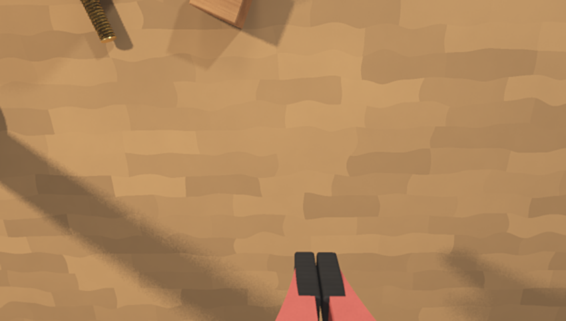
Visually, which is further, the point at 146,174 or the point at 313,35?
the point at 146,174

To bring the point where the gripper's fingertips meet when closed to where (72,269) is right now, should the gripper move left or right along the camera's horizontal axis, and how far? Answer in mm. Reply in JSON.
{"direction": "left", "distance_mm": 216}

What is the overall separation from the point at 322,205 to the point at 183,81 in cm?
15.5

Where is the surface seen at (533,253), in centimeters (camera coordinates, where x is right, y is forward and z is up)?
(22.7, 29.5, -8.4)

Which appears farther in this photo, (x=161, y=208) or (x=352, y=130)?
(x=161, y=208)

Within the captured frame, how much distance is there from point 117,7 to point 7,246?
245mm

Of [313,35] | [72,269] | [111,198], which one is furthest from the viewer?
[72,269]

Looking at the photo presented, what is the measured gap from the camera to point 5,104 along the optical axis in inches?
10.50

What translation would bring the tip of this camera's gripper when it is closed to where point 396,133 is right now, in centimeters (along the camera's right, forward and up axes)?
(7.8, 11.9, 6.8)

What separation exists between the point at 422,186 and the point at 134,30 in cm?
26.4

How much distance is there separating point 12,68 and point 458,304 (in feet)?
1.445

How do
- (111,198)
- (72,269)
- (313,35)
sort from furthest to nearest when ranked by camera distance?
(72,269) → (111,198) → (313,35)

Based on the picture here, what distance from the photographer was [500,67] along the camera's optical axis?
24.9 centimetres

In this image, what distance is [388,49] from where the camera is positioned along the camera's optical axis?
0.812 ft

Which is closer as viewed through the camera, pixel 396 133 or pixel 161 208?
pixel 396 133

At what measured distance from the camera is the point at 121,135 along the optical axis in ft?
0.893

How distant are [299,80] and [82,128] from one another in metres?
0.184

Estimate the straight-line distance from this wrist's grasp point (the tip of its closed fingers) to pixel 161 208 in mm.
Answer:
190

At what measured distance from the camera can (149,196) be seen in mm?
288

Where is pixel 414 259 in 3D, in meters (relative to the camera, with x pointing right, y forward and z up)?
(0.121, 0.300, -0.091)

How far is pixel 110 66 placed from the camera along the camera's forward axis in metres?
0.256

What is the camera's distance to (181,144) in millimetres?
273

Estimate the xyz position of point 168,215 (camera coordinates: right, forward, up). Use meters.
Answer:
(-0.103, 0.293, -0.049)

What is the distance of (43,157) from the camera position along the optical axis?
0.917 ft

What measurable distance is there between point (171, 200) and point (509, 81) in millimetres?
293

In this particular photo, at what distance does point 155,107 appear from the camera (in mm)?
264
